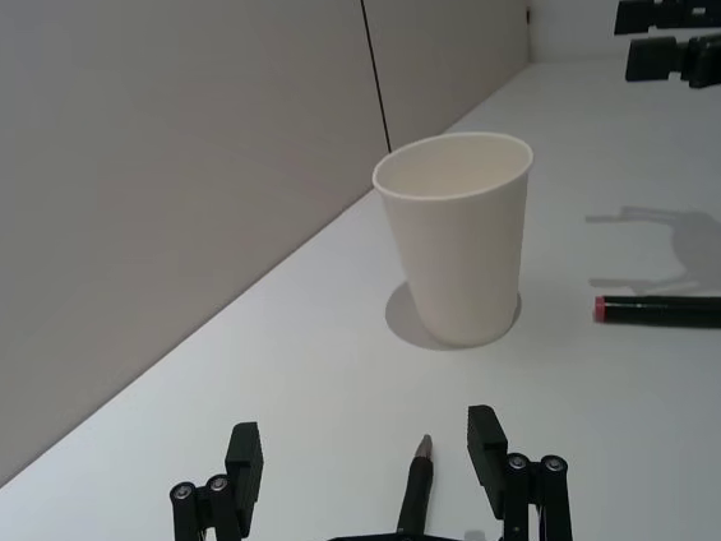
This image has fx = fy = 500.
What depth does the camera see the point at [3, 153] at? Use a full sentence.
The point at [3, 153] sits 270 mm from the camera.
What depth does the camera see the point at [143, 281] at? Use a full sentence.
The point at [143, 281] sits 355 mm from the camera.
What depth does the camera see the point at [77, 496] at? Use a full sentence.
The point at [77, 496] sits 284 mm from the camera.
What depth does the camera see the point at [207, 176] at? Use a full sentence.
The point at [207, 176] sits 382 mm from the camera.
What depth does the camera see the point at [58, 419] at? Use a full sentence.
The point at [58, 419] sits 321 mm from the camera.
